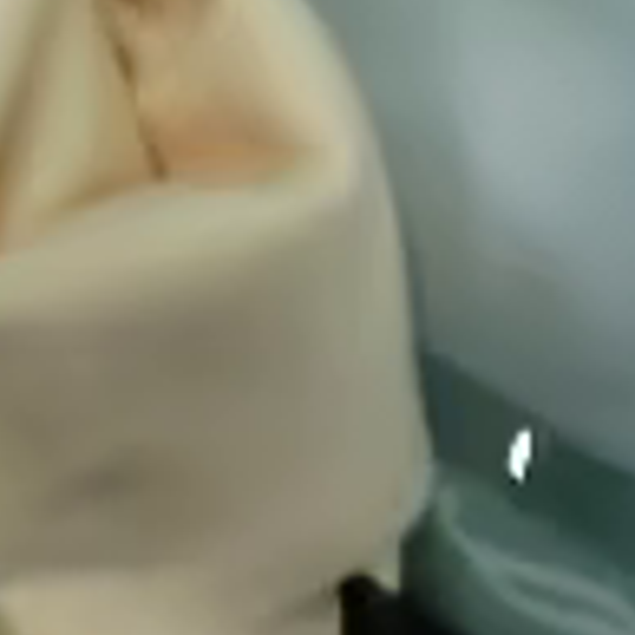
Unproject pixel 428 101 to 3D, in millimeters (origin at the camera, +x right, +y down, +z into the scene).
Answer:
(12, -23, 160)

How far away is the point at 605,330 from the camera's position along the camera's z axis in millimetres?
156

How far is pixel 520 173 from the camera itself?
6.14 inches

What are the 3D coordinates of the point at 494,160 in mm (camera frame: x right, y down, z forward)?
(18, -16, 158)

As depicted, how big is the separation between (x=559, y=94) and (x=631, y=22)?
1.1 centimetres

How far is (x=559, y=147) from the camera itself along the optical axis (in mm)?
152

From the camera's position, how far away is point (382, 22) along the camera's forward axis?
6.34 inches

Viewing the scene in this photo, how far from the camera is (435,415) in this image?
17.6 cm

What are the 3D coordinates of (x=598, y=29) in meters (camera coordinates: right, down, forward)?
(0.026, -0.027, 0.144)

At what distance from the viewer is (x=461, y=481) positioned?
0.18 metres

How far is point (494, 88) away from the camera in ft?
0.51

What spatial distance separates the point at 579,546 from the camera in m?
0.17

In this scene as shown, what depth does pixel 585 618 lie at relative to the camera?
17.1cm
